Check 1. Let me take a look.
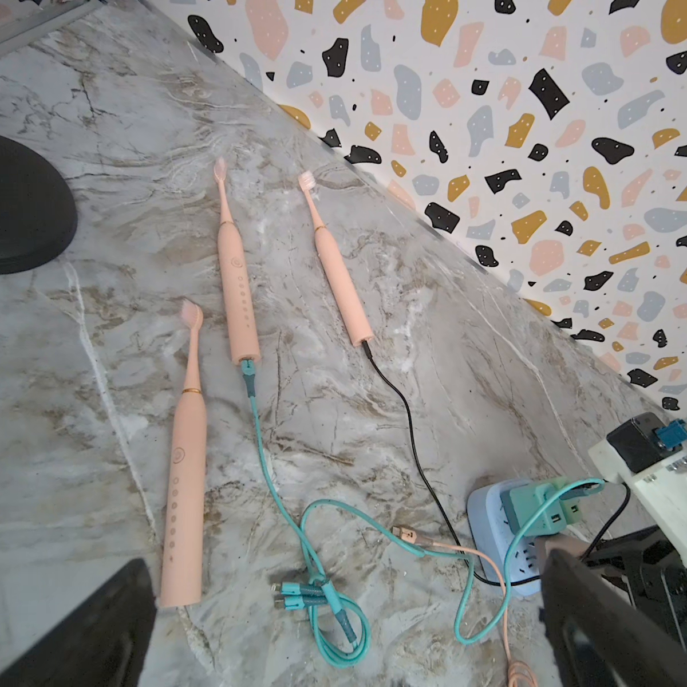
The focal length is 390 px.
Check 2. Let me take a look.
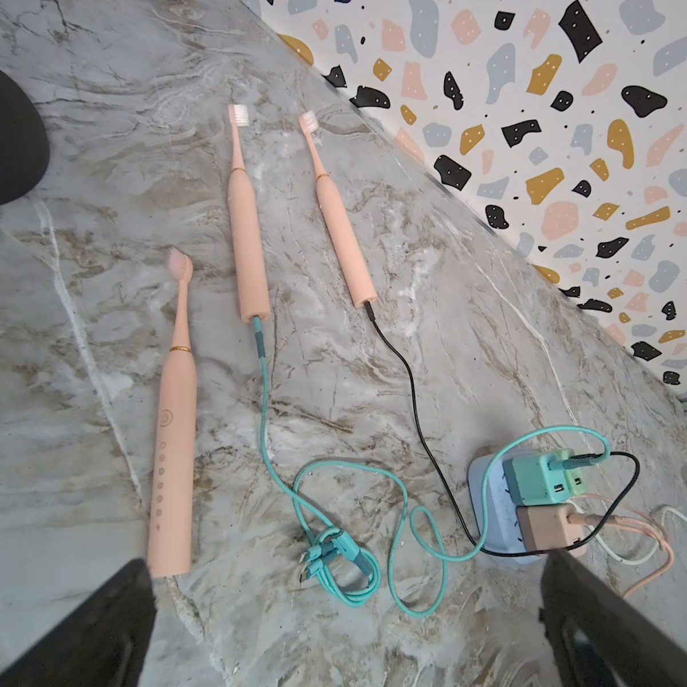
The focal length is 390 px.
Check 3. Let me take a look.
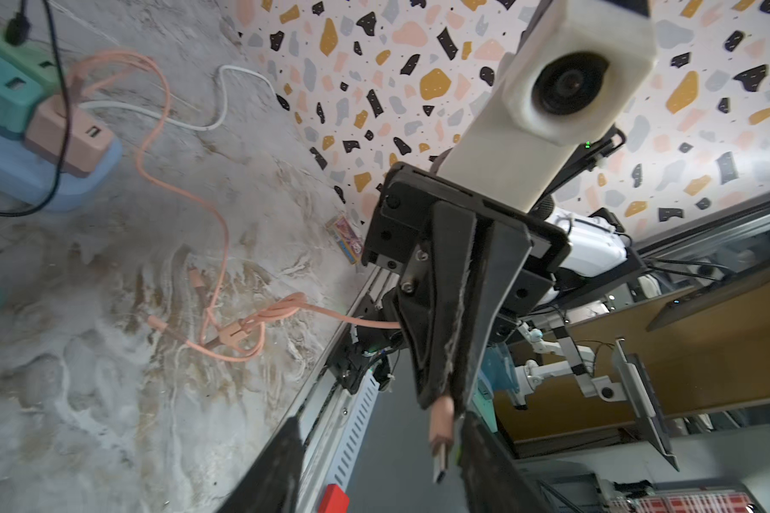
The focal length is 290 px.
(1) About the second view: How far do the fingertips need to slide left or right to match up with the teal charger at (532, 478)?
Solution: right by 6.8 inches
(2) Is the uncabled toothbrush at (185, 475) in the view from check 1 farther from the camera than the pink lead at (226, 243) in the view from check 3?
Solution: no
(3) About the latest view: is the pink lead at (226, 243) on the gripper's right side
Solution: no
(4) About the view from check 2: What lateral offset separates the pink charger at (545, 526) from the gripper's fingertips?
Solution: right by 7.2 inches
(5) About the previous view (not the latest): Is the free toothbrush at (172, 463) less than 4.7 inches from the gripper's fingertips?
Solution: no
